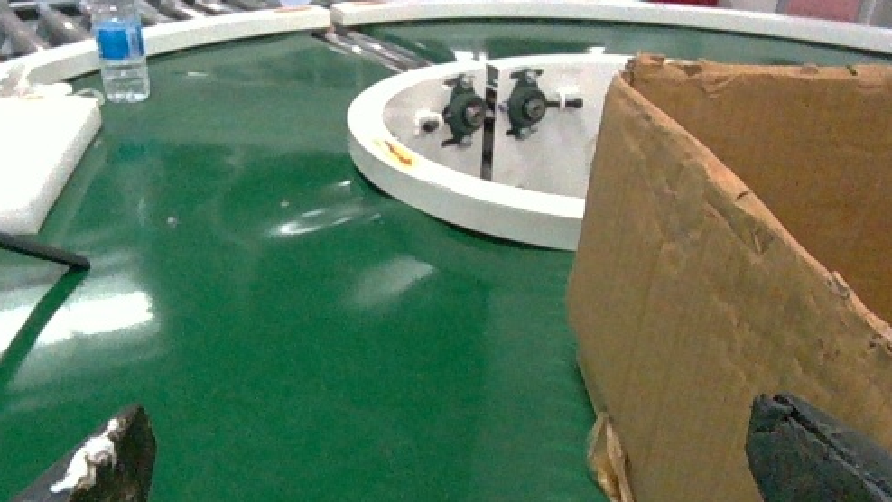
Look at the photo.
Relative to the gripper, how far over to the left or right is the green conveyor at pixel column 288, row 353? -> Left 3.3 inches.
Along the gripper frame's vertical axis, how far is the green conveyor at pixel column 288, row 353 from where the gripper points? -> Down 9.6 inches.
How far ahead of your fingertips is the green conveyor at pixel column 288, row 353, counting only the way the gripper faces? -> 13.1 inches.
